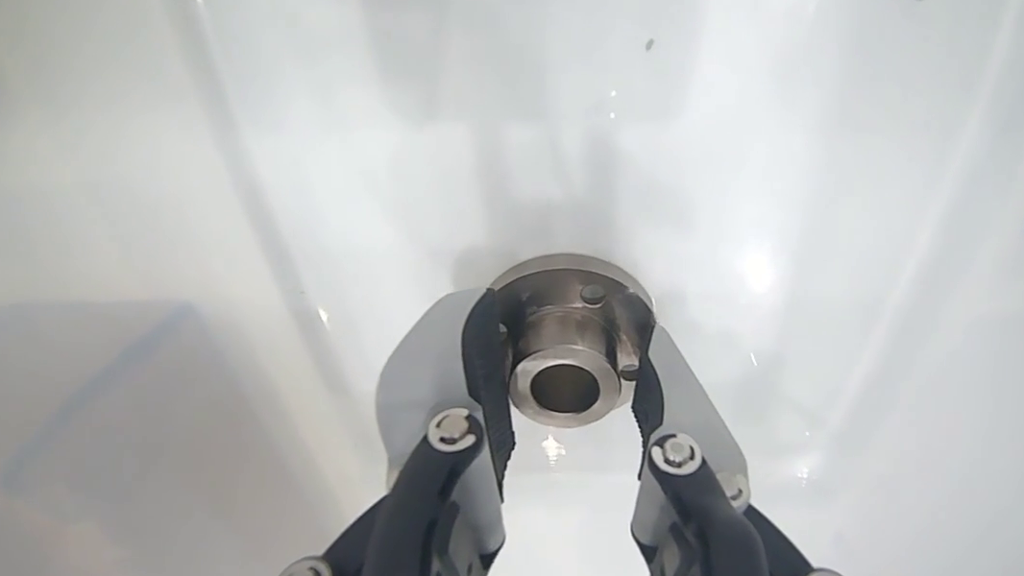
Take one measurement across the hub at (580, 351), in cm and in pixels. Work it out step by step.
Actual size ≈ 4.6 cm
Opposite edges: (565, 254), (592, 421)
Apparent size = √((592 − 565)² + (421 − 254)²) = 169 px
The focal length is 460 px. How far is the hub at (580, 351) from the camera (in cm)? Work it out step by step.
Distance from the camera = focal length × actual size ÷ apparent size = 460 × 4.6 ÷ 169 = 12.5 cm
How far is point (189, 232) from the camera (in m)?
0.122
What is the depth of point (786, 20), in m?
0.089
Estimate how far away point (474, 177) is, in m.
0.111
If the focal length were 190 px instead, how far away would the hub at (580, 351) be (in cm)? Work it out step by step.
Distance from the camera = focal length × actual size ÷ apparent size = 190 × 4.6 ÷ 169 = 5.2 cm
